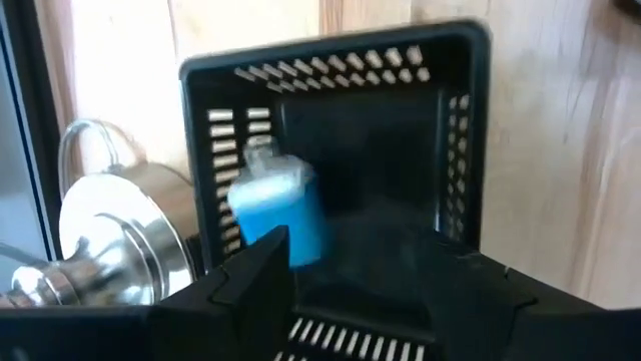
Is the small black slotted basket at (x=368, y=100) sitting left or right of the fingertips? right
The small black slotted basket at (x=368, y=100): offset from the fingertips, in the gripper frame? right by 1.1 cm, then up by 3.9 cm, then forward by 6.4 cm
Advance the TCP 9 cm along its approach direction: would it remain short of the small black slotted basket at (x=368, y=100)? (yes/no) no
